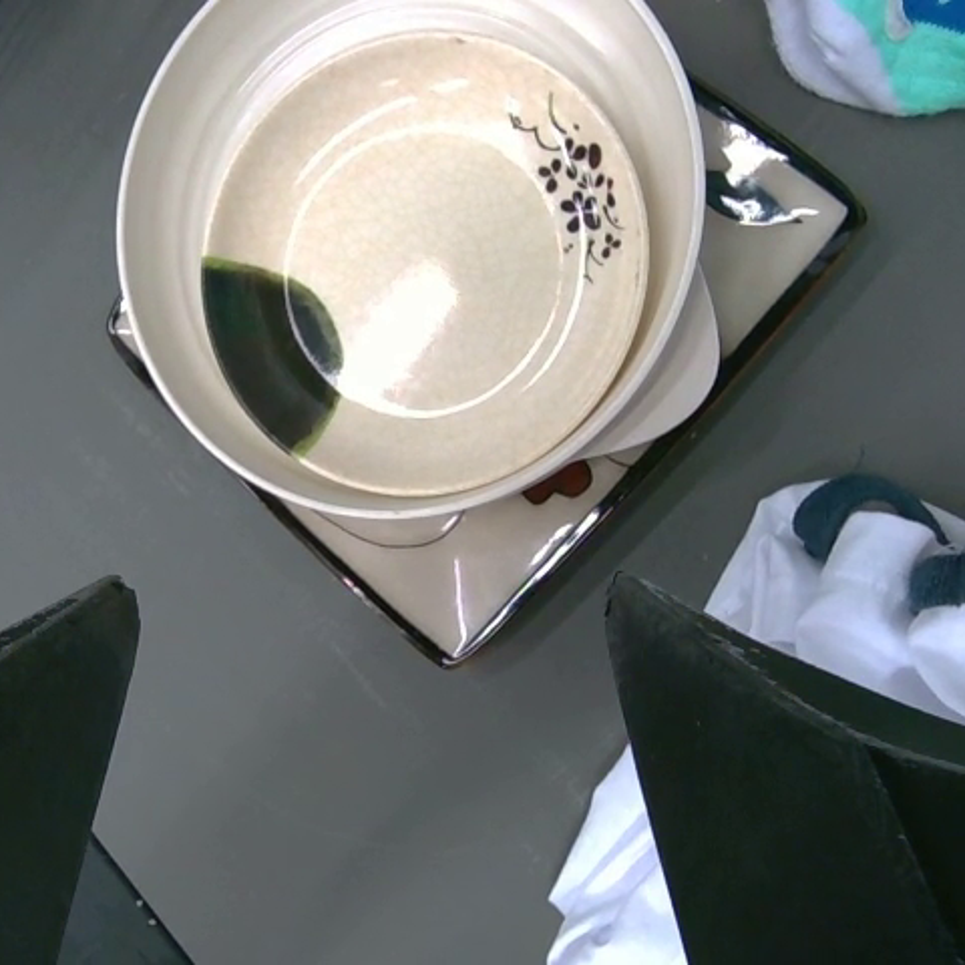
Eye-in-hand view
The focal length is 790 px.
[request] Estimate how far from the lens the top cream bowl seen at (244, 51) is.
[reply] I'd say 10.8 inches.
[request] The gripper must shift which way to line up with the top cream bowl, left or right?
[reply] Confirmed: left.
